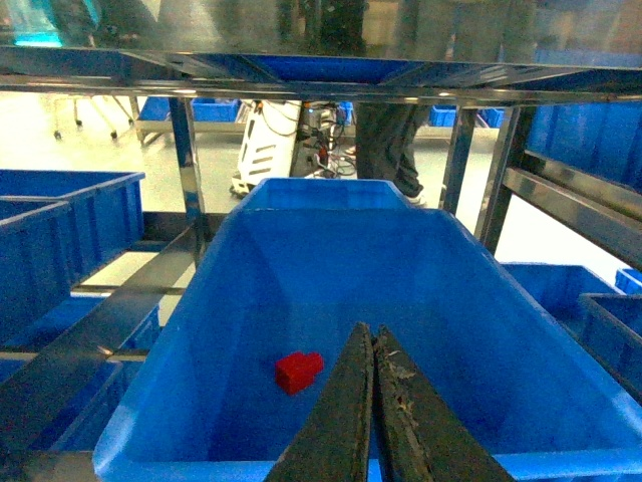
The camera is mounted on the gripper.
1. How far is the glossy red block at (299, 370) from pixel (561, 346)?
Straight line: 11.0 inches.
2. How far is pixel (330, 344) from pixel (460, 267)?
Straight line: 8.2 inches.
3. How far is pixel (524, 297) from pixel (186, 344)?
Straight line: 12.1 inches.
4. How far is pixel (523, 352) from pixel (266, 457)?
Straight line: 10.7 inches.
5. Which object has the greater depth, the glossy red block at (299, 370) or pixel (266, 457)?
That would be the glossy red block at (299, 370).
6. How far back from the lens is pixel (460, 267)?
20.6 inches or so.
